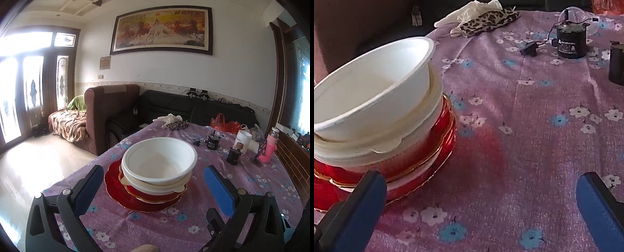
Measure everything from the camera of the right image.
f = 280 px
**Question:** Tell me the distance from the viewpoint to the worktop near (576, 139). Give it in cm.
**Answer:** 31.2

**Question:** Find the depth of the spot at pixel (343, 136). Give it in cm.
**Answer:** 19.3

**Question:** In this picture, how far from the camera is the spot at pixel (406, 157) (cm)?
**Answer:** 22.2

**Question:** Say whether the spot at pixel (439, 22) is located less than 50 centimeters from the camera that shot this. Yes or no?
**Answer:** No.

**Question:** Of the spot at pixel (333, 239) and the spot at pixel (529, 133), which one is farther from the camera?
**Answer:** spot at pixel (529, 133)

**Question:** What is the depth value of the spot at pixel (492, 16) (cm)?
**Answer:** 67.3

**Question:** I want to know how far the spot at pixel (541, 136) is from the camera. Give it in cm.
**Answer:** 33.1

